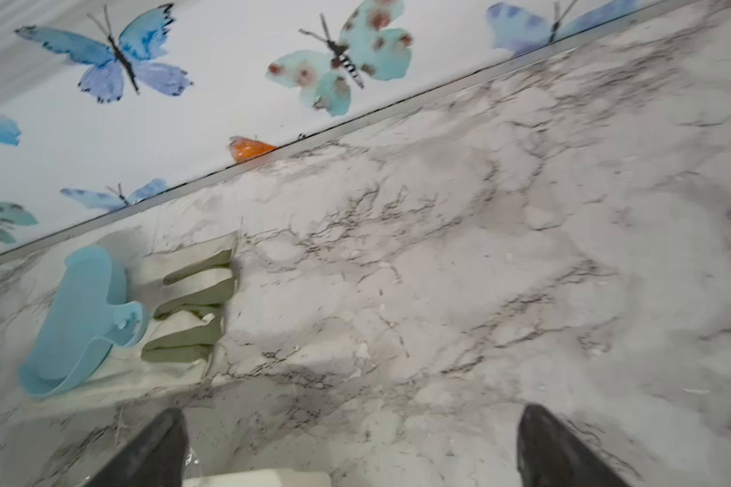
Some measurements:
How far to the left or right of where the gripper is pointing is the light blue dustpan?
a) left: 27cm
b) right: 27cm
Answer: a
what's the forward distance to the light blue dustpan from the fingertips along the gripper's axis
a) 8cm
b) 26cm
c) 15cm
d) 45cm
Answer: b
